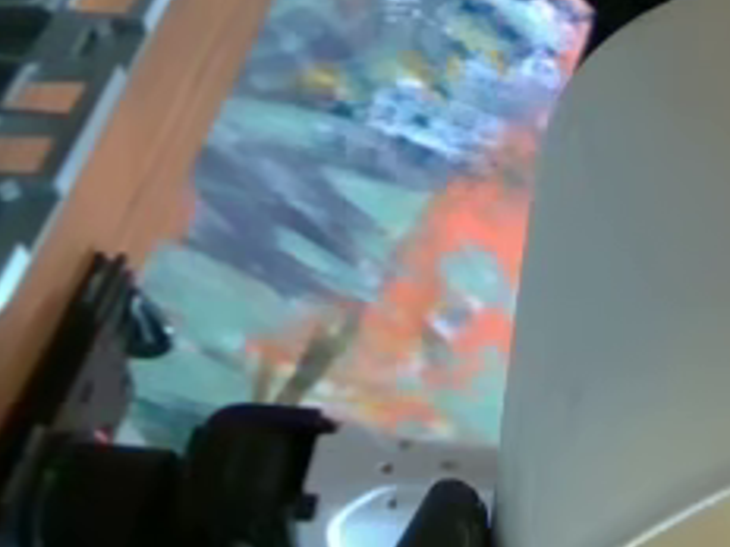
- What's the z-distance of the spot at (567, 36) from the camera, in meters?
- 0.931 m
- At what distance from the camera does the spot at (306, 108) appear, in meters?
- 1.047 m
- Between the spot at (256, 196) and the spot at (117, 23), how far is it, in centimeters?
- 71.1 cm
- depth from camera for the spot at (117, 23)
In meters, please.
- 0.441 m
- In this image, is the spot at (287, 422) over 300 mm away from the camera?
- yes
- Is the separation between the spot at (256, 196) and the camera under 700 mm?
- no
